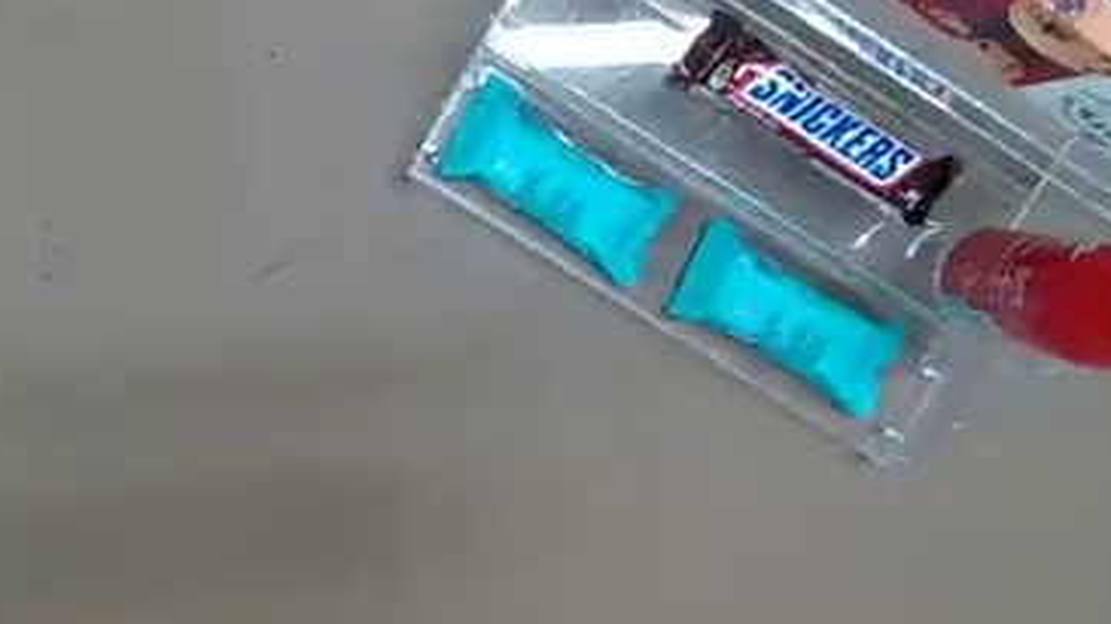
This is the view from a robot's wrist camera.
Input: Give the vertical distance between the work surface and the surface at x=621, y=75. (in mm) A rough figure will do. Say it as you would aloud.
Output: seventeen millimetres
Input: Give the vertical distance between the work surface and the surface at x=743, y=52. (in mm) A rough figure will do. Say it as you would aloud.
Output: one hundred millimetres
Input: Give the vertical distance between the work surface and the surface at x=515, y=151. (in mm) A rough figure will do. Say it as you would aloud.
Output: forty-one millimetres
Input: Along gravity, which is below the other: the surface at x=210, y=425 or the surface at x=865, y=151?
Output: the surface at x=210, y=425
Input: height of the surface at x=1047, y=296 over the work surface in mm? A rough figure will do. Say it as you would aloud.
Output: one hundred eighty-two millimetres
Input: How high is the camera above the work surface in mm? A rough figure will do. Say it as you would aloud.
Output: six hundred forty-seven millimetres
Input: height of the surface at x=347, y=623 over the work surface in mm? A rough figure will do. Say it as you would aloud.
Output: zero millimetres
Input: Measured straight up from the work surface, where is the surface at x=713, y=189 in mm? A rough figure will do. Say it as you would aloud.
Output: fifteen millimetres
